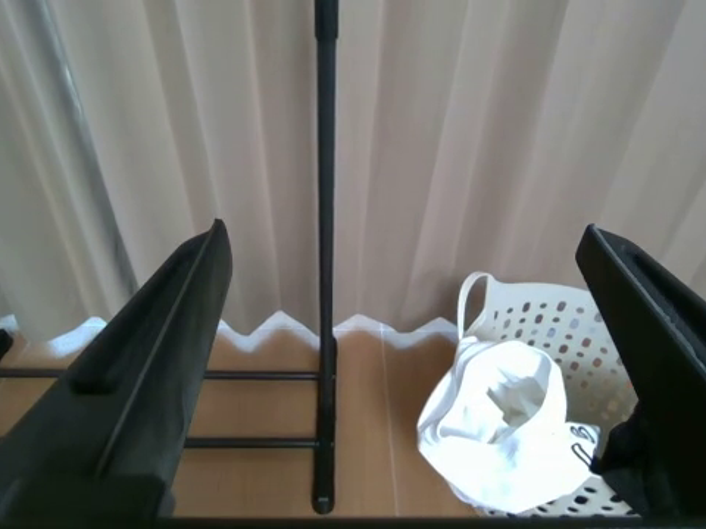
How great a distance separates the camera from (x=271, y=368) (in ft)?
3.65

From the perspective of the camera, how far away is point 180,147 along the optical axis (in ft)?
2.91

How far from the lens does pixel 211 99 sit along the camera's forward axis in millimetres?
795

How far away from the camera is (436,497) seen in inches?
34.96

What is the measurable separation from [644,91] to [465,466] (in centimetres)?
68.9

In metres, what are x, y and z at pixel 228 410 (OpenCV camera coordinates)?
(-0.259, 0.309, 1.014)

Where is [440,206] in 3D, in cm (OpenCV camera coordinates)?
(17.6, -11.5, 94.6)

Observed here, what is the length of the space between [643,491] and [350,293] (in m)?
0.72

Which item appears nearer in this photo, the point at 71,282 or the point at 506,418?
the point at 506,418

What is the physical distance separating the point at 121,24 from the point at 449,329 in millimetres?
929

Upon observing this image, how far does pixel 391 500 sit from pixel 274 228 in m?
0.59

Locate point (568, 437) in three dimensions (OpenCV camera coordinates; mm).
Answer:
(281, 225, 605)

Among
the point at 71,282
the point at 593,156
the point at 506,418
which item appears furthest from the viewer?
the point at 71,282

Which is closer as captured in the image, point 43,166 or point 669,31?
point 669,31

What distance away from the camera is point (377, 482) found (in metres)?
0.91

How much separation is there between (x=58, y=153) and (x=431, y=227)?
27.03 inches

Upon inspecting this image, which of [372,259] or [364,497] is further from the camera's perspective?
[372,259]

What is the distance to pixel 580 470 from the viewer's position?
0.58 metres

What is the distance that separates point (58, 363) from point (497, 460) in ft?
3.21

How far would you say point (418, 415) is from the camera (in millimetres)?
1026

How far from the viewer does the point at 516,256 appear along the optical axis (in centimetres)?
103.1

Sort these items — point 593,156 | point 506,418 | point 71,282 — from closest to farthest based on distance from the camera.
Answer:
point 506,418, point 593,156, point 71,282

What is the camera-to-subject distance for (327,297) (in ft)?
2.60
